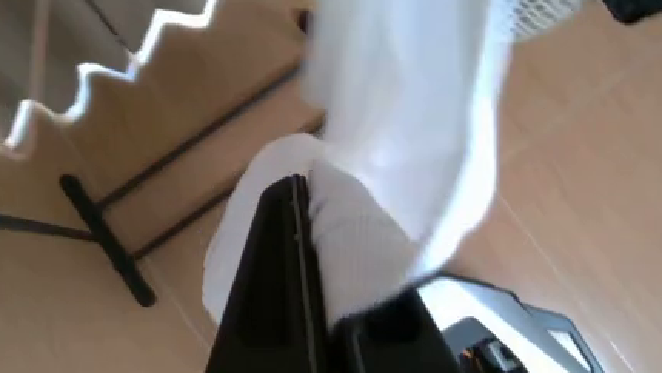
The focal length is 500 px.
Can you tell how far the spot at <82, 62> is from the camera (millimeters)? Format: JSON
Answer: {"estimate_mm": 1169}
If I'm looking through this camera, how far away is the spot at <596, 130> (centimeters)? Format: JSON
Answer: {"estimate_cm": 137.9}
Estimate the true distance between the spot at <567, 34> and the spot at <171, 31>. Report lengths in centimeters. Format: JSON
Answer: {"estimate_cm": 104.4}
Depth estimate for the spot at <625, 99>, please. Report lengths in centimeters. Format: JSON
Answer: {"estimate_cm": 140.1}
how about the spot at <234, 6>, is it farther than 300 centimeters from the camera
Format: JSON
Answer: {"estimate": false}
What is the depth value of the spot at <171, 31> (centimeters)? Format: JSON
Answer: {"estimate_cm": 131.5}
